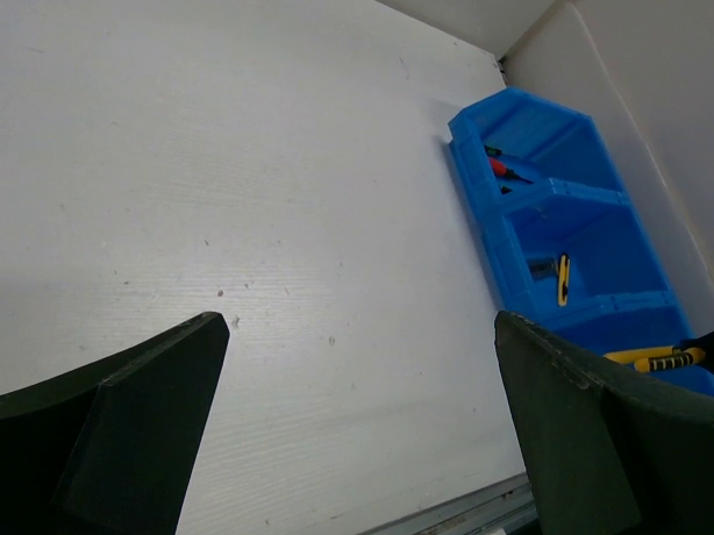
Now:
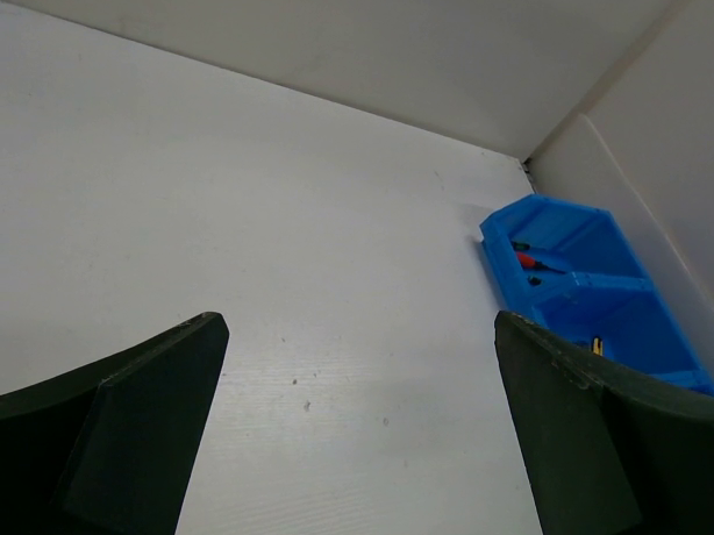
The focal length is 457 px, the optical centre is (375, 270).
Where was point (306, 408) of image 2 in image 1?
[234, 325]
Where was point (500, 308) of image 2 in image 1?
[466, 218]
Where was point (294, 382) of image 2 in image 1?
[220, 293]
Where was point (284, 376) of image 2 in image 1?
[207, 286]
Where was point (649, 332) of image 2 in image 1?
[620, 249]
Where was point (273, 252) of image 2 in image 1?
[196, 136]
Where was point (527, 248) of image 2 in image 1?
[498, 154]
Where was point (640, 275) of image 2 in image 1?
[617, 187]
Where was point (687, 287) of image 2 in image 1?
[664, 204]
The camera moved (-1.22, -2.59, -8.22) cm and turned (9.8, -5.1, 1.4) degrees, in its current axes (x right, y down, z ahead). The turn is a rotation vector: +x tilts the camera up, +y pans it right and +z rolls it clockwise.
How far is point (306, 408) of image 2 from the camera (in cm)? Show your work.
Match in image 1: (234, 325)
Lens distortion: small
Corrected for the turn = (234, 325) rotated by (-9.8, 5.1, -1.4) degrees = (276, 408)
Parallax in x = 276 - 306 = -30 px
Pixels from centre = 276 - 375 = -99 px
Depth = (focal length * move right - pixels from centre * move ahead) / parallax = (457 * (-1.22) - (-99) * (-8.22)) / (-30) = (-557.54 - 813.78) / (-30) = -1371.32 / (-30) = 45.7 cm
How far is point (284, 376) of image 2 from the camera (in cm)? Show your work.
Match in image 1: (207, 286)
Lens distortion: small
Corrected for the turn = (207, 286) rotated by (-9.8, 5.1, -1.4) degrees = (250, 368)
Parallax in x = 250 - 284 = -34 px
Pixels from centre = 250 - 375 = -125 px
Depth = (focal length * move right - pixels from centre * move ahead) / parallax = (457 * (-1.22) - (-125) * (-8.22)) / (-34) = (-557.54 - 1027.5) / (-34) = -1585.04 / (-34) = 46.6 cm
